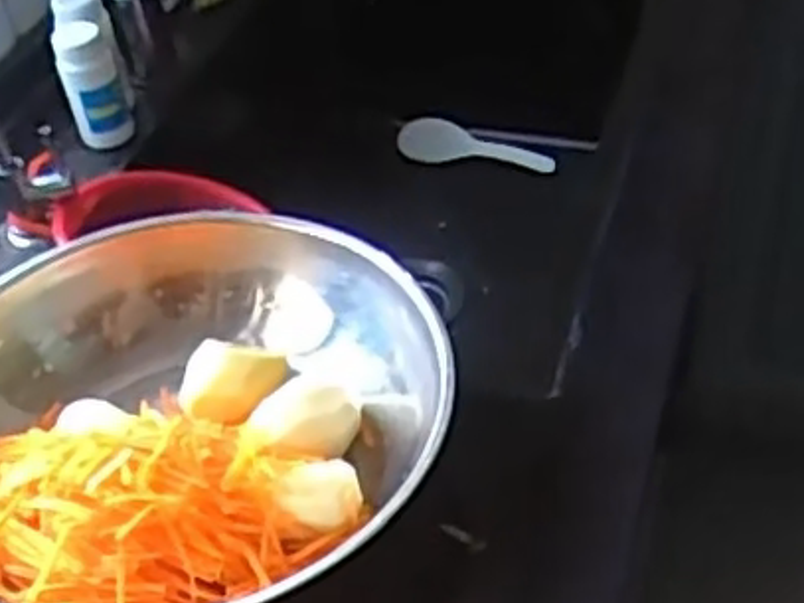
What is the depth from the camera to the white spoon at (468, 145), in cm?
122.9
